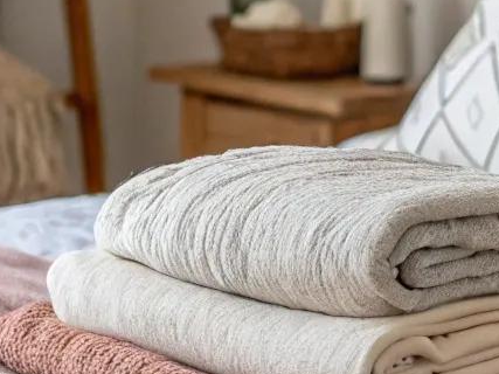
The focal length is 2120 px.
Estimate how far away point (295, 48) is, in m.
3.363
